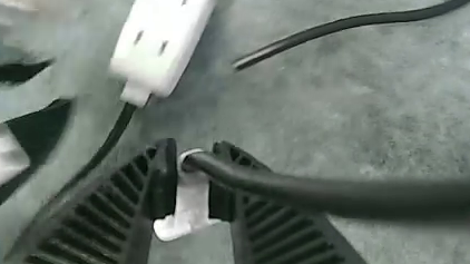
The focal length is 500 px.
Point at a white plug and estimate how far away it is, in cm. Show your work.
Position in the image: (174, 3)
Edges: (125, 24), (191, 54)
Apparent span = sqrt((191 - 125)^2 + (54 - 24)^2) = 72 px
Physical span ≈ 3.5 cm
Distance = focal length * physical span / apparent span = 500 * 3.5 / 72 = 24.3 cm
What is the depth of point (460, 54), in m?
0.239
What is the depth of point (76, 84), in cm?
25.5
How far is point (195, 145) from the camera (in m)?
0.241
